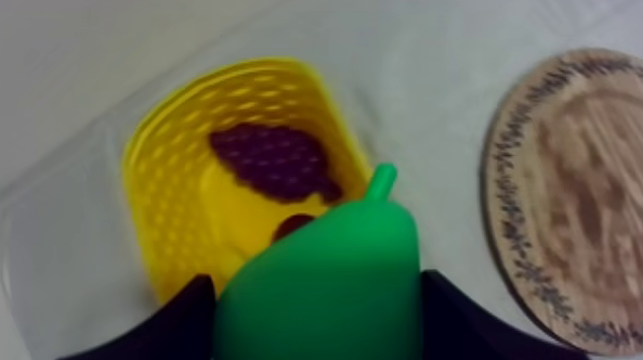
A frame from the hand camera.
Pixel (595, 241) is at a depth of thirty-five centimetres.
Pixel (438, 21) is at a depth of forty-four centimetres.
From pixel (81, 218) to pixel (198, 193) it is nineteen centimetres.
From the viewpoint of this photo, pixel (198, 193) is forty-one centimetres away.
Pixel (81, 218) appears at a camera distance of forty-six centimetres.
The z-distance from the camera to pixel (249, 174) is forty centimetres.
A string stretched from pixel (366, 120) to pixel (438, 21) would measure fifteen centimetres.
